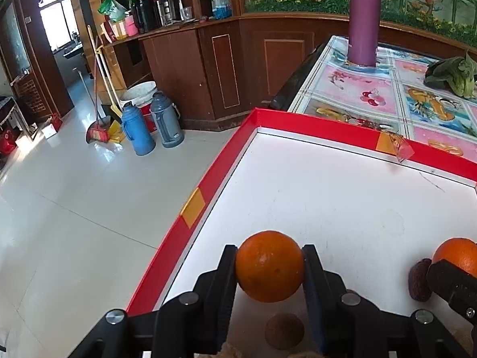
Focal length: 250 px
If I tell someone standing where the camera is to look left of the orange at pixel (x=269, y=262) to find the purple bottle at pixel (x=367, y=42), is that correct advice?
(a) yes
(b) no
b
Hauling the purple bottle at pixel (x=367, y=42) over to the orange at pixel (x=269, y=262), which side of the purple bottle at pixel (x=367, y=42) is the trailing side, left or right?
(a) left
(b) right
b
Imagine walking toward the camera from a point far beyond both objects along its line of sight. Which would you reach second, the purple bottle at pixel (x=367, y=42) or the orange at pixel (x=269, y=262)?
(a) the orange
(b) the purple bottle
a
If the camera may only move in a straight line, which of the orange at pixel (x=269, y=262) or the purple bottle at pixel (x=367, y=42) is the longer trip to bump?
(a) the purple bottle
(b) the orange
a
